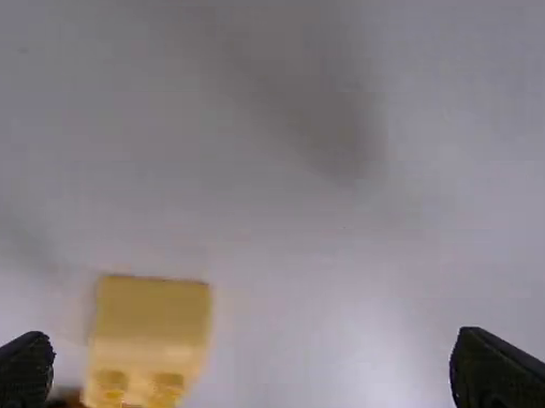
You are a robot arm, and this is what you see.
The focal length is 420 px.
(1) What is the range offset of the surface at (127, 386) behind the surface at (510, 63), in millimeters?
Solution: 40 mm more distance.
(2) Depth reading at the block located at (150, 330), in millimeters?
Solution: It's roughly 115 mm from the lens.
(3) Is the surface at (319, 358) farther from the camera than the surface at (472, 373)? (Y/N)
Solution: Y
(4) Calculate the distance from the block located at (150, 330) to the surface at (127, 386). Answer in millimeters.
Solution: About 23 mm, straight-line.
